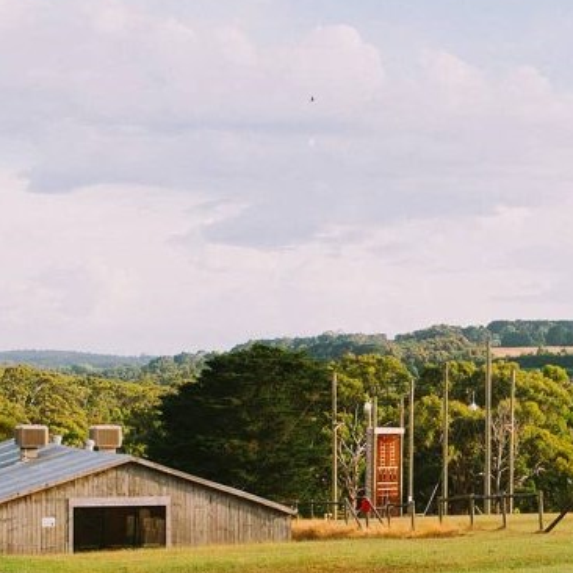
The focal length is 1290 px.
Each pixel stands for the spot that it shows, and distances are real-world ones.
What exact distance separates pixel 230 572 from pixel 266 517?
16.3m

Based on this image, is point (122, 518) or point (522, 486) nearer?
point (122, 518)

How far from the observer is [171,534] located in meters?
47.1

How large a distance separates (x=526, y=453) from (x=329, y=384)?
13.5 metres

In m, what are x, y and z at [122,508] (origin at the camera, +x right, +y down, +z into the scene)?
(-6.49, 8.79, 50.63)

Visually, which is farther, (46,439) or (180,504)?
(46,439)

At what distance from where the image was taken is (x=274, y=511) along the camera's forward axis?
4878 cm

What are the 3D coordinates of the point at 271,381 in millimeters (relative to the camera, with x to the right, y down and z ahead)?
(-792, 5062, 68451)

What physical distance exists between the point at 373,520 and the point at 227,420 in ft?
46.0

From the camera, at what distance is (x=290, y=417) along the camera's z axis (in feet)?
225

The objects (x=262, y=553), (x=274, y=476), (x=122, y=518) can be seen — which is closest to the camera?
(x=262, y=553)

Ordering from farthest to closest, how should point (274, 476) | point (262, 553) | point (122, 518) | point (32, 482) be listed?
point (274, 476)
point (122, 518)
point (32, 482)
point (262, 553)

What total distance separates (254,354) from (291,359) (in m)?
2.53

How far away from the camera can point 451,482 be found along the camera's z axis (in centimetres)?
7874

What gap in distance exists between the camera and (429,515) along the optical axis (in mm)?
62720

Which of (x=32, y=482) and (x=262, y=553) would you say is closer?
(x=262, y=553)

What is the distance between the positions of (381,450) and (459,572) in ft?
91.3

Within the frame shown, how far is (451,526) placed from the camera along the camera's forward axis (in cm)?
4849

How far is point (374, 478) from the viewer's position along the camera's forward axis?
55.0 metres

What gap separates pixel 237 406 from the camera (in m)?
67.6

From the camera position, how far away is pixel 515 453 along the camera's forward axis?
3088 inches

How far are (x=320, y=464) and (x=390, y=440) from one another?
1418 centimetres

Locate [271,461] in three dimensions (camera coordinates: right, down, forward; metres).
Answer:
(-0.78, 9.19, 67.36)
